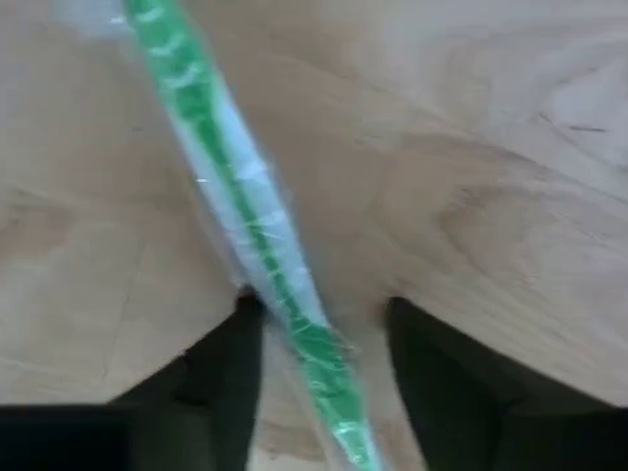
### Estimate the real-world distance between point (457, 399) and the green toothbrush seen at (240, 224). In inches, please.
2.2 inches

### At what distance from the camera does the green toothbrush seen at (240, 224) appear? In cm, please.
9.6 centimeters

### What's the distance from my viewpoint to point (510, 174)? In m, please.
0.094 meters

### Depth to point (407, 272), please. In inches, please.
4.0 inches

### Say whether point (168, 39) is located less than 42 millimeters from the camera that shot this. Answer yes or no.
No

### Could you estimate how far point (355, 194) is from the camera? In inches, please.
3.7 inches

